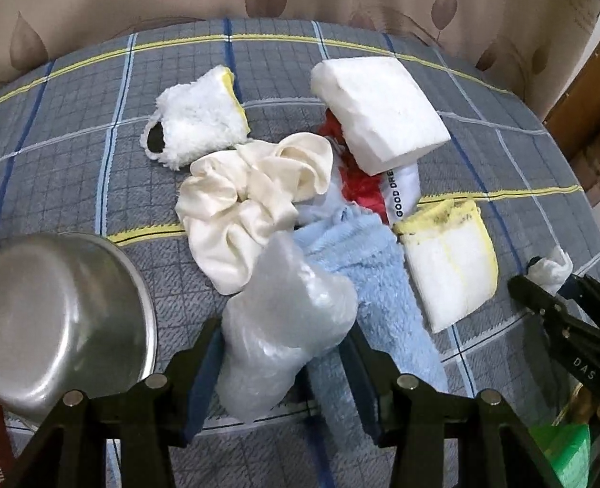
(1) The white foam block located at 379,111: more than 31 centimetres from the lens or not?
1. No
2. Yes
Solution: 1. No
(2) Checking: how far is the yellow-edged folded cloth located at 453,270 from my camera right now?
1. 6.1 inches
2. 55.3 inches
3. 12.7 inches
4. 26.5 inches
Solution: 1. 6.1 inches
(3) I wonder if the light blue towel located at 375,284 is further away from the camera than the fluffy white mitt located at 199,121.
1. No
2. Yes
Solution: 1. No
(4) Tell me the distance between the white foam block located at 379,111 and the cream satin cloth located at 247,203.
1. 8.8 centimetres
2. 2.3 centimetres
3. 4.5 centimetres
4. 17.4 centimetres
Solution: 1. 8.8 centimetres
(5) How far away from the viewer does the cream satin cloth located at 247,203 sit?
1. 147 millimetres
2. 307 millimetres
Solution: 1. 147 millimetres
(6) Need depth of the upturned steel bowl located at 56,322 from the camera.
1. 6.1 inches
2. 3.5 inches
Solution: 2. 3.5 inches
